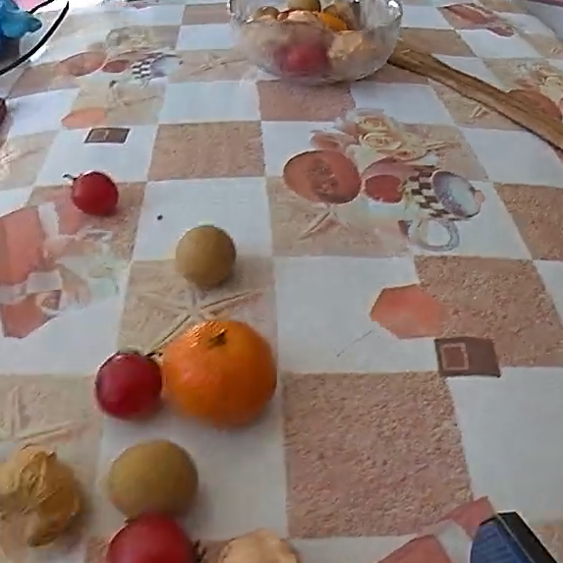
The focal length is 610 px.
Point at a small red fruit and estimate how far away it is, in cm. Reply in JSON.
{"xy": [149, 549], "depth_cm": 15.7}
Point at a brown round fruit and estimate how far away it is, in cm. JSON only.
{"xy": [152, 478], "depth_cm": 17.1}
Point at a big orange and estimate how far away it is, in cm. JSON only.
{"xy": [218, 372], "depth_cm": 18.8}
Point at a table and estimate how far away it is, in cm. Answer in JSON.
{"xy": [555, 444], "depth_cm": 19.8}
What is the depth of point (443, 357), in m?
0.223
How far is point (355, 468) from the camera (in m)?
0.192
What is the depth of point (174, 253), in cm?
25.6
